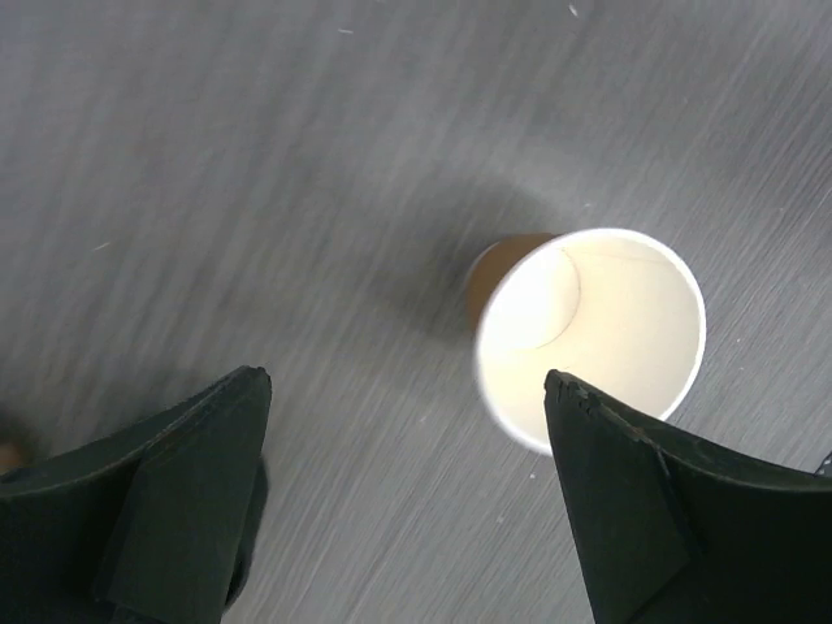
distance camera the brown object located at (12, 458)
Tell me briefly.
I'd estimate 25.4 centimetres.
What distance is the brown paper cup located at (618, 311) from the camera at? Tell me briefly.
Its depth is about 23.3 centimetres.
